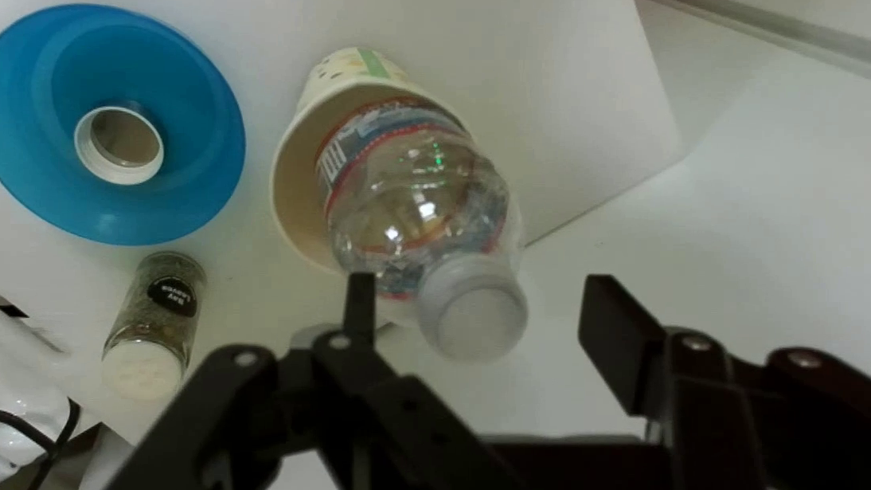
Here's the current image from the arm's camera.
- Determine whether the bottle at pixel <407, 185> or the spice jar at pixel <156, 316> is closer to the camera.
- The bottle.
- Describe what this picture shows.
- A black gripper is near a clear plastic bottle at the mouth of a paper cup, with a blue round dish and a small spice jar nearby on a white surface.
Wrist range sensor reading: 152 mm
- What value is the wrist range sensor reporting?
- The wrist range sensor is reporting 152 mm.
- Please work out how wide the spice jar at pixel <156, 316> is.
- 4.1 centimetres.
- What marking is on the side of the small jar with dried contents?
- It has a black label with white lettering that reads "Bay Leaves".
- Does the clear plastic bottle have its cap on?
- Yes, it does.
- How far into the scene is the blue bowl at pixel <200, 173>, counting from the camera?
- 32.2 centimetres.
